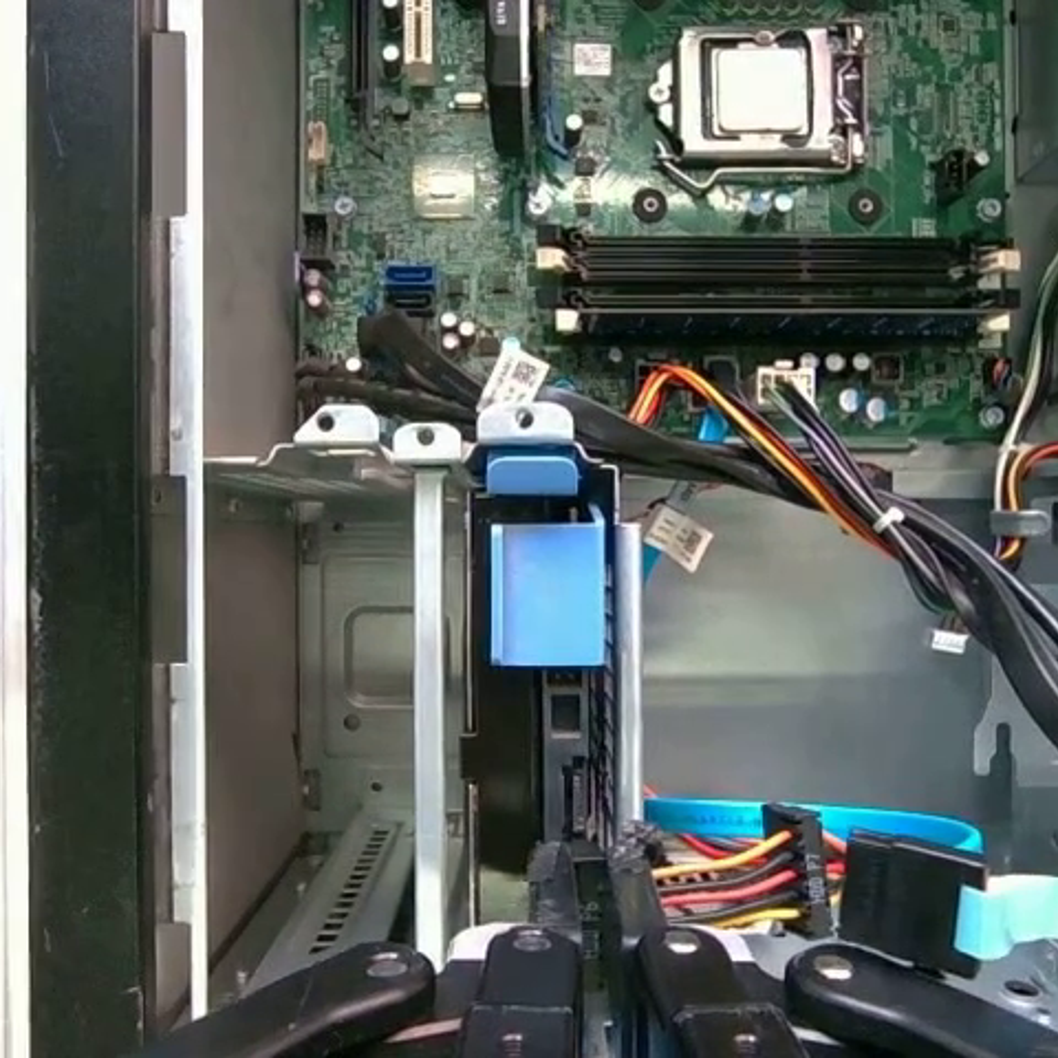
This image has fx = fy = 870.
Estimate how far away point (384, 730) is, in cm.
31.3
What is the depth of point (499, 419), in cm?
15.9
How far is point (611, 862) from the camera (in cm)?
14.6
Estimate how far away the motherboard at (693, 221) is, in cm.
30.1
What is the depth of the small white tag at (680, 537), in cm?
27.2
